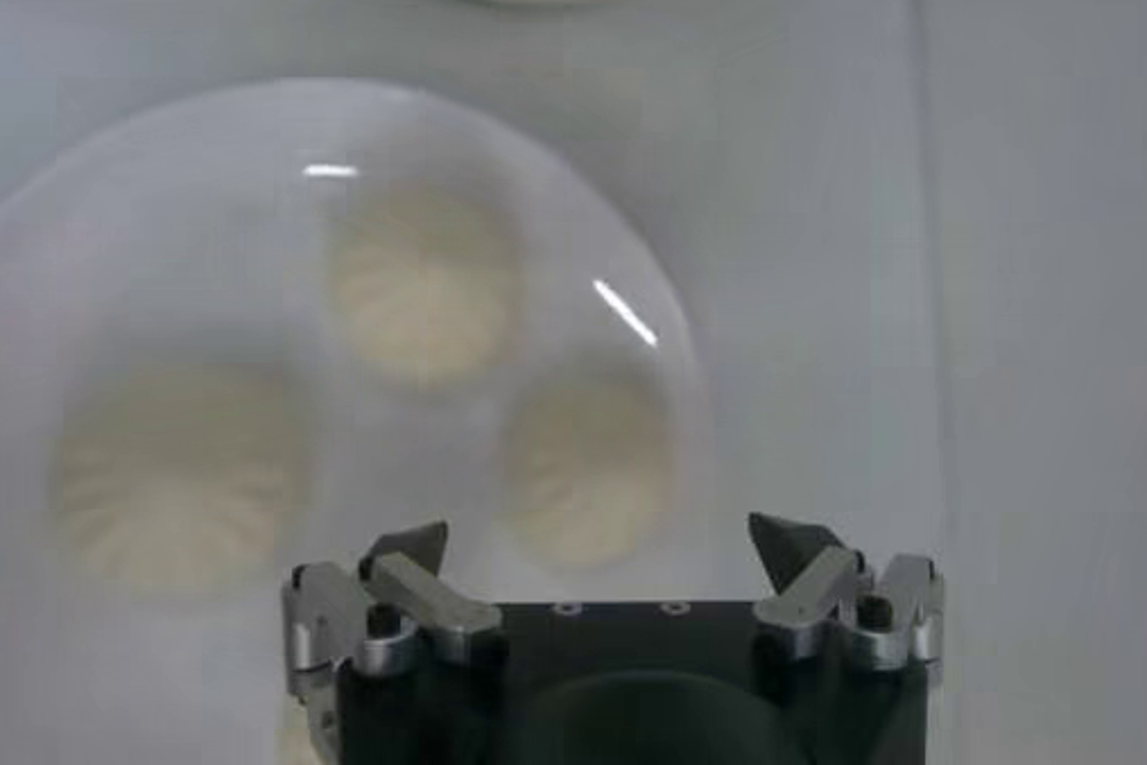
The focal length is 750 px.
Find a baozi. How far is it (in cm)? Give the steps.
Pixel: (587, 460)
Edge pixels: (588, 376), (588, 566)
Span in the image = 566 - 376 = 190 px
True span ≈ 8.6 cm
Distance from the camera = focal length × true span / span in the image = 750 × 8.6 / 190 = 33.9 cm
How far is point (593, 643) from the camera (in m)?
0.152
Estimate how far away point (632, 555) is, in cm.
34.7
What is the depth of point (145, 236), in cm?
27.0
